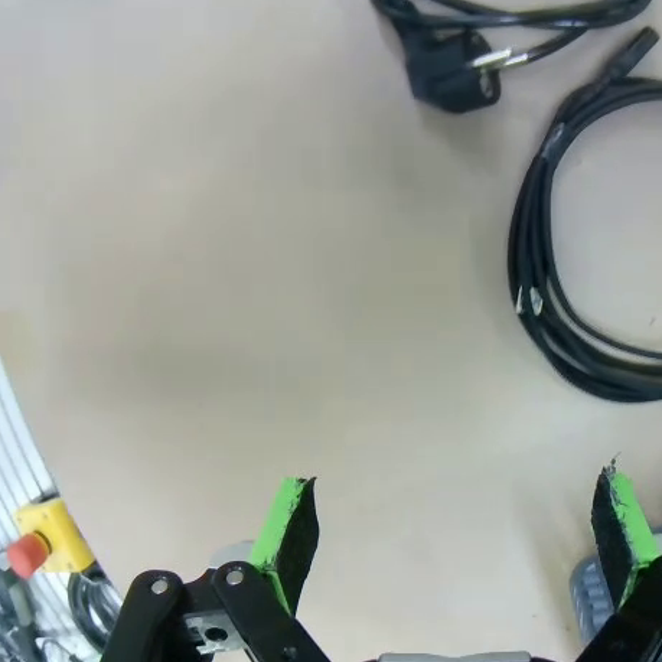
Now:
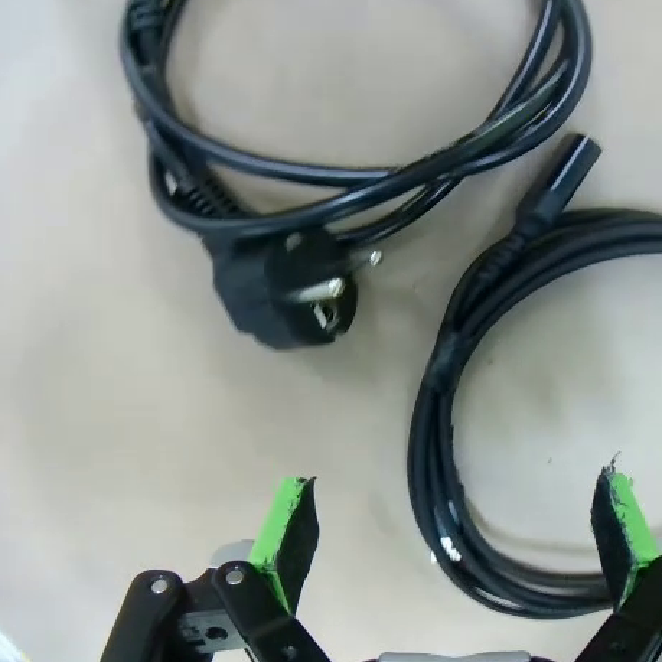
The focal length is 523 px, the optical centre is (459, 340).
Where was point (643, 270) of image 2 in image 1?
out of view
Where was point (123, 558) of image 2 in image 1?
[223, 310]
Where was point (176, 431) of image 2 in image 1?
[325, 184]
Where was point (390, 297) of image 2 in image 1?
[515, 106]
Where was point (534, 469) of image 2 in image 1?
[600, 251]
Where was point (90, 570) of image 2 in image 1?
[179, 327]
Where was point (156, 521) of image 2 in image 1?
[275, 267]
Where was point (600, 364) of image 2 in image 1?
[651, 180]
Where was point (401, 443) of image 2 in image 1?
[506, 211]
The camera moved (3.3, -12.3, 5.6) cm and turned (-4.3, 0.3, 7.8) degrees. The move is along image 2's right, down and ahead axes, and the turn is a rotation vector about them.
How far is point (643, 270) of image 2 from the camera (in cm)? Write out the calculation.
In image 1: out of view, so can't triangulate
Estimated depth ≈ 17.9 cm
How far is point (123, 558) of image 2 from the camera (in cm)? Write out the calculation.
In image 1: (223, 310)
Lens distortion: too large to triangulate
Estimated depth ≈ 19.9 cm
